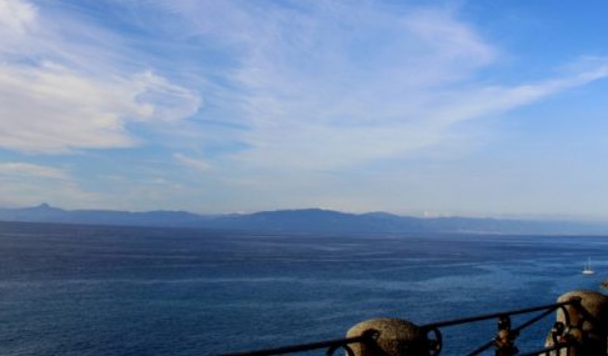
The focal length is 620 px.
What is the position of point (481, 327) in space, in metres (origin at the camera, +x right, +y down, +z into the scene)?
(14.61, 12.29, 50.75)

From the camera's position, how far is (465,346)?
136 ft

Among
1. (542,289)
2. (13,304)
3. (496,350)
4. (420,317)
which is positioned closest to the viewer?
(496,350)

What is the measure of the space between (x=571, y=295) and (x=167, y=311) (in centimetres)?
5577

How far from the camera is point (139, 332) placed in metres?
48.0

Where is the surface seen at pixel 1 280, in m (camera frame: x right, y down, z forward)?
(-36.31, 12.24, 79.97)

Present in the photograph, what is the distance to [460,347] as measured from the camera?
40.9 m

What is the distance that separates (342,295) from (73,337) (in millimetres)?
28709

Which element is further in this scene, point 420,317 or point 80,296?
point 80,296

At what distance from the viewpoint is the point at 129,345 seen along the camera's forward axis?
144ft

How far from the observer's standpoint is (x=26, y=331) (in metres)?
48.0

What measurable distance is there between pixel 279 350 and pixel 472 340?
44.8 meters

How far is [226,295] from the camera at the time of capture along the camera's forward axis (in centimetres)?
6708

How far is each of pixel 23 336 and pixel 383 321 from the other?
4869cm

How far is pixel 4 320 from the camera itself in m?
53.1

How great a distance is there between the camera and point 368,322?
10.5 ft

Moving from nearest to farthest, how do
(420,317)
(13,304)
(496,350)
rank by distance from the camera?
(496,350), (420,317), (13,304)

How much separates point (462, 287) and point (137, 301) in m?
36.8

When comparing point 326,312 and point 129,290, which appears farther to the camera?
point 129,290

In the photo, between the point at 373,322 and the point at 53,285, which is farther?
the point at 53,285

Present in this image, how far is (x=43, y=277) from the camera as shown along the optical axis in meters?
83.1

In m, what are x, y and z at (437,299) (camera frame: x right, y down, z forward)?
(13.65, 12.28, 63.07)

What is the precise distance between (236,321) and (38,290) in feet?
99.3
